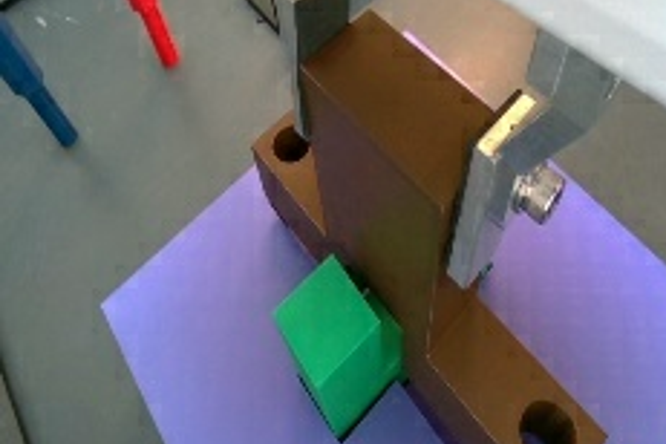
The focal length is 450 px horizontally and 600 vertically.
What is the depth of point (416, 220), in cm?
13.5
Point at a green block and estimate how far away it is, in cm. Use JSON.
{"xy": [344, 347], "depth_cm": 16.8}
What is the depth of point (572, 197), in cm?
24.7
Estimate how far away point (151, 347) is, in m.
0.233
